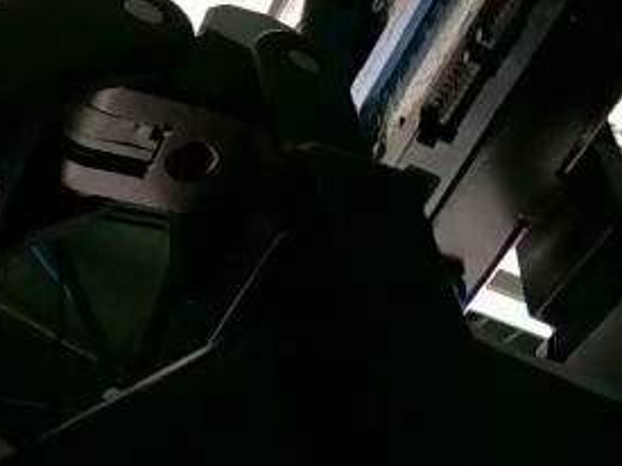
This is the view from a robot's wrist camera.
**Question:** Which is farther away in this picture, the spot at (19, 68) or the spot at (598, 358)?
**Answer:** The spot at (598, 358)

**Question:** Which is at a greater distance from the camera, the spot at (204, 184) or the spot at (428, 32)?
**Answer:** The spot at (428, 32)

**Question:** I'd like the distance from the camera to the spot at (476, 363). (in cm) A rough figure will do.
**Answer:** Roughly 8 cm

